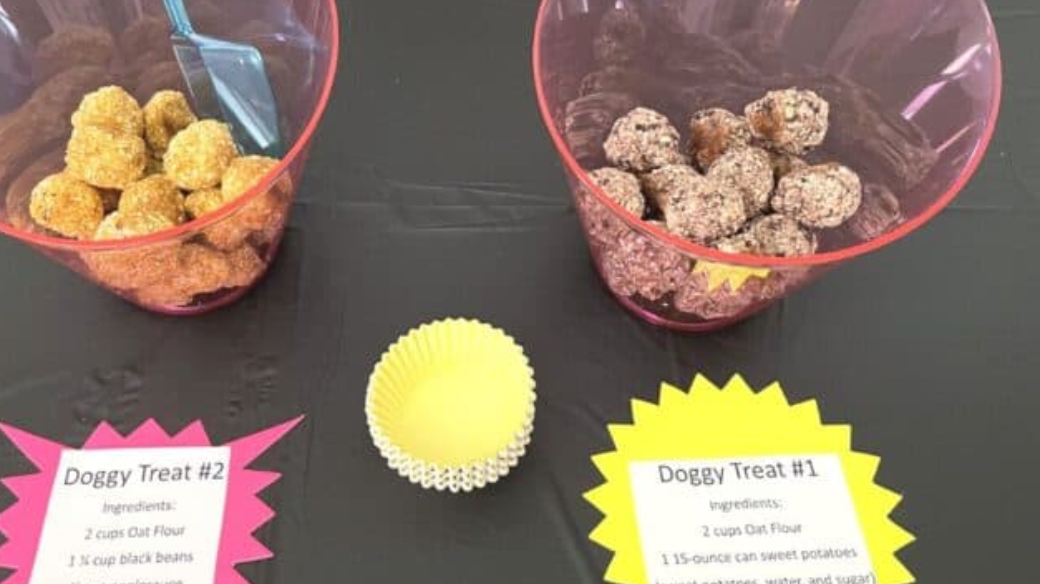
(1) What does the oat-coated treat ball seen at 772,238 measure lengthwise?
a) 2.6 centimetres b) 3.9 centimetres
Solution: b
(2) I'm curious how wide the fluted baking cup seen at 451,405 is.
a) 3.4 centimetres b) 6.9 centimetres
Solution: b
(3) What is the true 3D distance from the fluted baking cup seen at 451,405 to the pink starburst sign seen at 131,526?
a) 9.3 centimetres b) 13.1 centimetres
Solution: b
